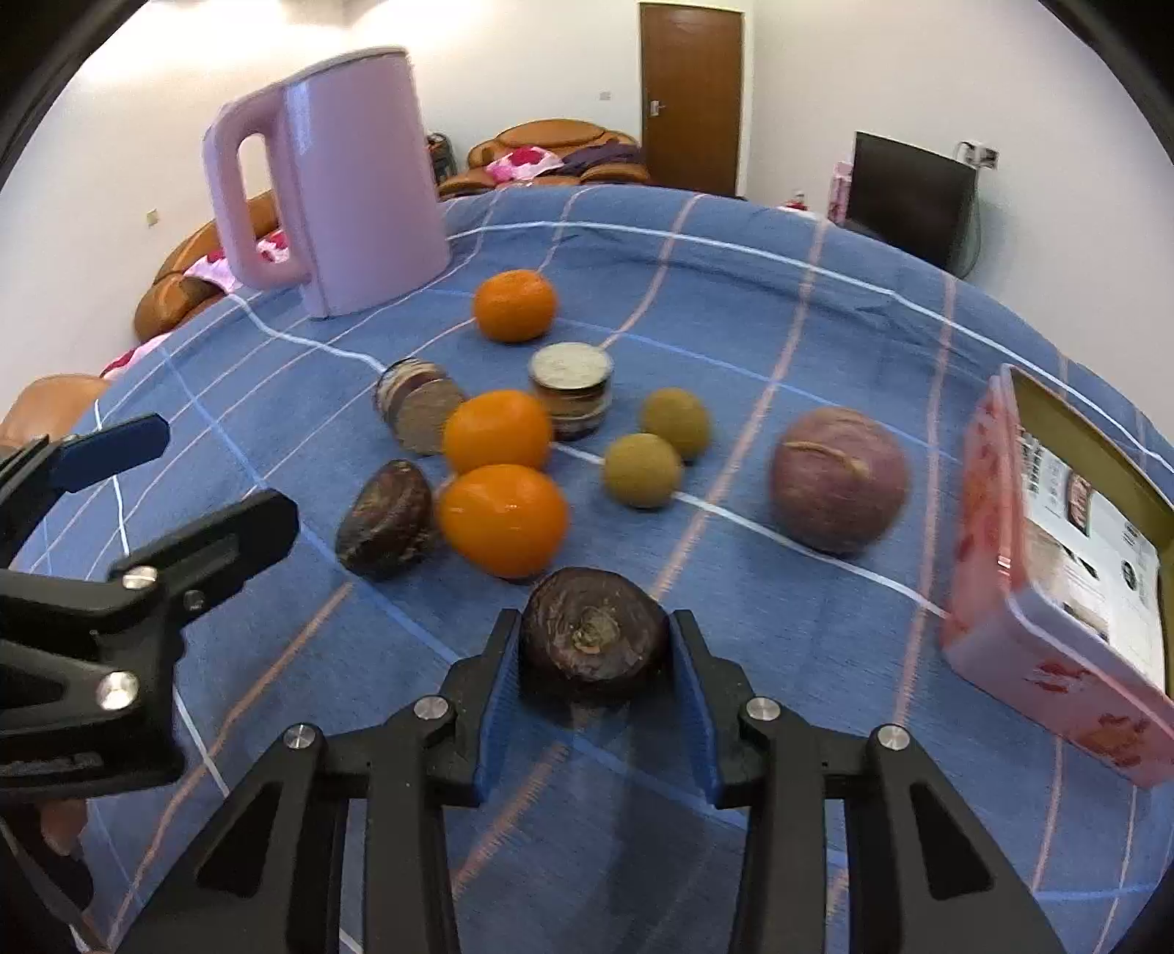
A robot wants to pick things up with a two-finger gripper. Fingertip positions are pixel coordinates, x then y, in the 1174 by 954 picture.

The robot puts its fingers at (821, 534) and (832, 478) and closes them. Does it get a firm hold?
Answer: No

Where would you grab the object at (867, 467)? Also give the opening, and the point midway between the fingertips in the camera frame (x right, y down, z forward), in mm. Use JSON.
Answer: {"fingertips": [[729, 454], [920, 547]], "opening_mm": 78, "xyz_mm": [81, -2, 139]}

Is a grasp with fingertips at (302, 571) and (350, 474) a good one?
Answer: No

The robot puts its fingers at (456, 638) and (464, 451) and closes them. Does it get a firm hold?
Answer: Yes

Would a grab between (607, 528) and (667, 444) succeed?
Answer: No

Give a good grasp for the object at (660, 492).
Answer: [[562, 476], [715, 486]]

